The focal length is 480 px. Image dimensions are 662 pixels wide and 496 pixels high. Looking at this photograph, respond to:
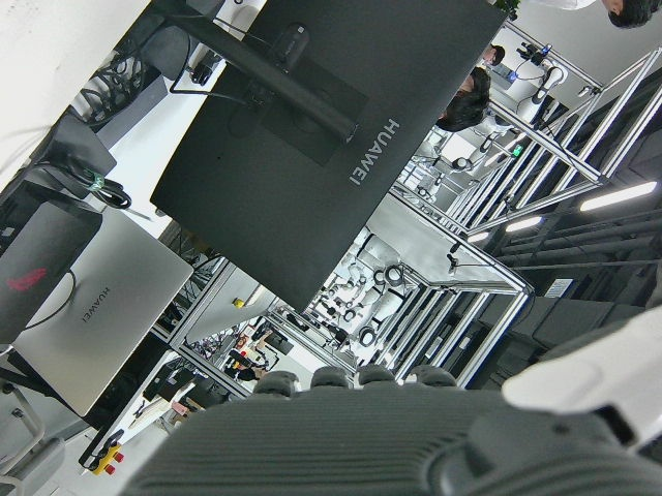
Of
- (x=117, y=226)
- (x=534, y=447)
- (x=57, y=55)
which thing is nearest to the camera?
(x=534, y=447)

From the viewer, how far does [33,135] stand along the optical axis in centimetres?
51.9

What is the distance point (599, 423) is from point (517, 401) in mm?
16

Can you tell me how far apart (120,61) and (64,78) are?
0.182m

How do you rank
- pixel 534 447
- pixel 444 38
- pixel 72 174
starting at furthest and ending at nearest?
pixel 444 38
pixel 72 174
pixel 534 447

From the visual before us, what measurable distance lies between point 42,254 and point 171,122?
333 mm

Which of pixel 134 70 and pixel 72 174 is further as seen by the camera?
pixel 134 70

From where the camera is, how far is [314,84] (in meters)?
0.718

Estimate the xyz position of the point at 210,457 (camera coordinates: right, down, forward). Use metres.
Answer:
(-0.024, 0.041, 0.095)

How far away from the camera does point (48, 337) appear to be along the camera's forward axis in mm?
862

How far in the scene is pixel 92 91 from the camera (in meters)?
0.659

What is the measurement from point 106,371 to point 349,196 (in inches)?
19.97

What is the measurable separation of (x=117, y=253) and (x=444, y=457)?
88.1 cm

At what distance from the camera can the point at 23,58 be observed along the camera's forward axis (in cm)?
44.5

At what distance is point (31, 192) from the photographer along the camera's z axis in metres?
0.646

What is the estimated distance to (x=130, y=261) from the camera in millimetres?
860

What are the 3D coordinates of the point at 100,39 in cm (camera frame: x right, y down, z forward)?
(-24.9, -22.8, 51.4)

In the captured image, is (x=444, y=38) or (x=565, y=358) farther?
(x=444, y=38)

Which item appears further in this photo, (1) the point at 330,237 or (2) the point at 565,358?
(1) the point at 330,237

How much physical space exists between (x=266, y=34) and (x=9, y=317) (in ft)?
1.941

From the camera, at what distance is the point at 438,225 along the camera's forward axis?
2.224 meters

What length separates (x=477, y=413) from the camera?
105 millimetres

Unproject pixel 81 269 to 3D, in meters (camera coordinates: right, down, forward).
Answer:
(-0.462, 0.033, 0.881)
